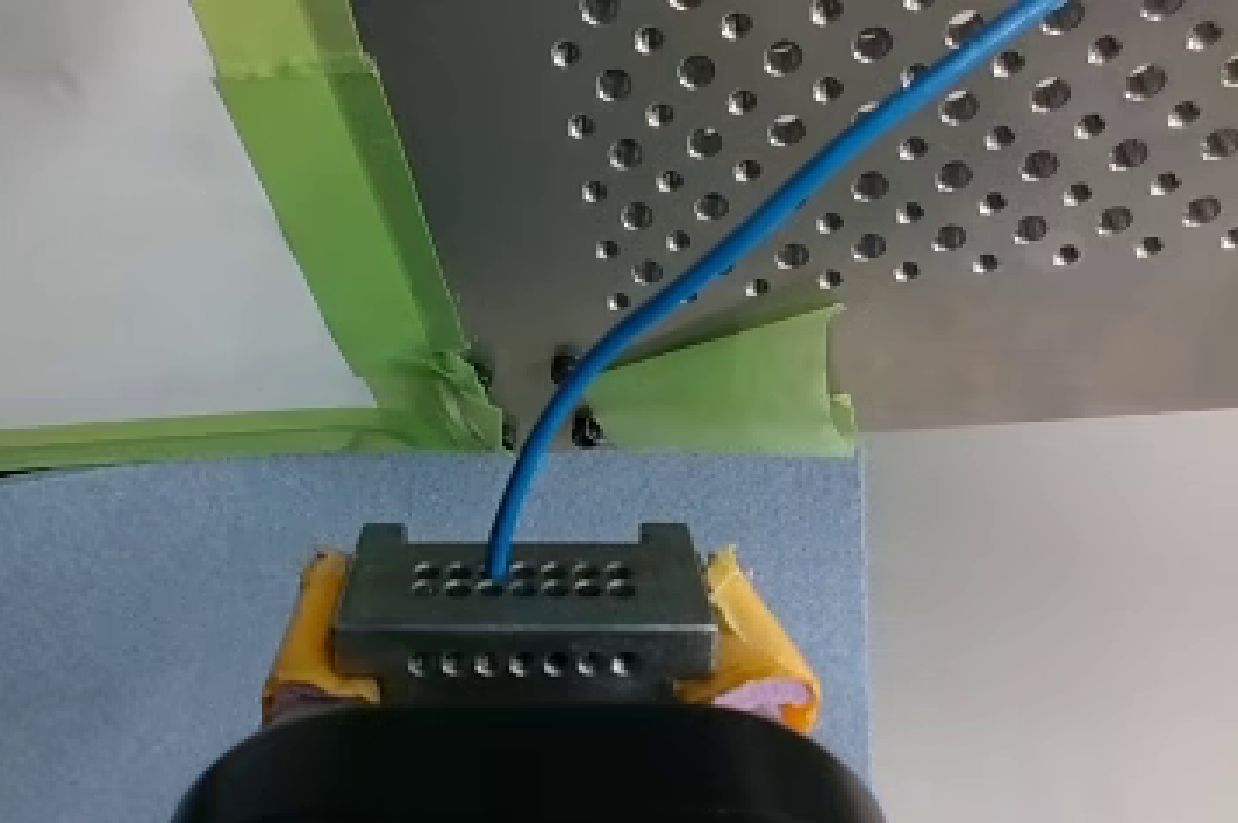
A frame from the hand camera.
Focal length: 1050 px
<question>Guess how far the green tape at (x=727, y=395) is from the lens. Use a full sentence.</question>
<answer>From the viewpoint of this photo, the green tape at (x=727, y=395) is 32.2 cm away.</answer>
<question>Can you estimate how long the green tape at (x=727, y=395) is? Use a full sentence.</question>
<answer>Physically, the green tape at (x=727, y=395) is about 7.5 cm in length.</answer>
